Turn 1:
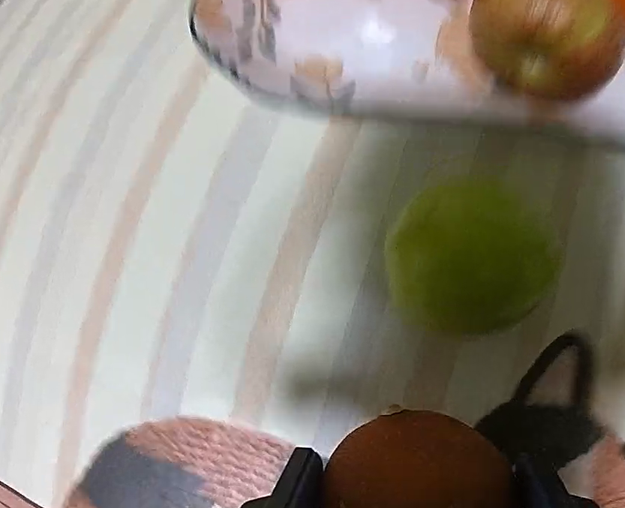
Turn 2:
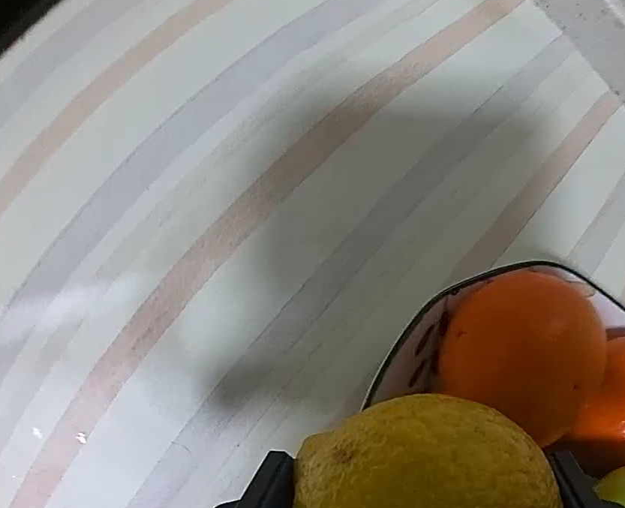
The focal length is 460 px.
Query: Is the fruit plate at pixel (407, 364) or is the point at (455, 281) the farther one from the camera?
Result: the point at (455, 281)
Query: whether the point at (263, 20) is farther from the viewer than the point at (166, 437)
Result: yes
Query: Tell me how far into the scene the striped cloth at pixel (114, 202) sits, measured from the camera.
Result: 0.164 m
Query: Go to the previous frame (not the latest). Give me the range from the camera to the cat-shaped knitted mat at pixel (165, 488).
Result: 0.183 m
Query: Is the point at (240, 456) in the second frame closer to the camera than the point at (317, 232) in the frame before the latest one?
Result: yes
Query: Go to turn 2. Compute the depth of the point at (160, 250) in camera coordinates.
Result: 0.165 m
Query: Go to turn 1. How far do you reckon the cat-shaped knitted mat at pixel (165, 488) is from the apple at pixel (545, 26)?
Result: 0.243 m
